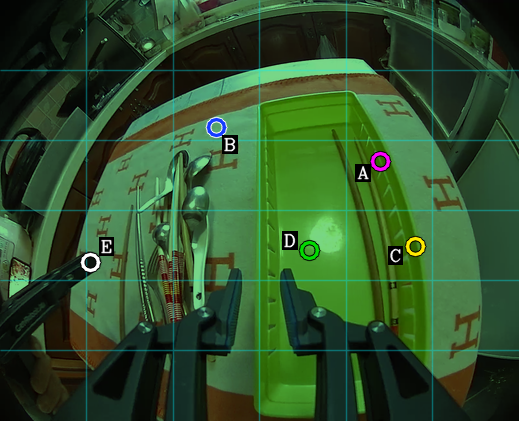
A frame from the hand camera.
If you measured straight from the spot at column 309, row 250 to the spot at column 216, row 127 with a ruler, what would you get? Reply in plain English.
It's about 24.1 centimetres.
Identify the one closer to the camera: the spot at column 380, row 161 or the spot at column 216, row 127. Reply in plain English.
Should be the spot at column 380, row 161.
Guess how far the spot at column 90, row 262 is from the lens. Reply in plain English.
Somewhere near 13.0 centimetres.
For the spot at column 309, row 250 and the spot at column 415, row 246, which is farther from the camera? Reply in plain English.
The spot at column 309, row 250 is more distant.
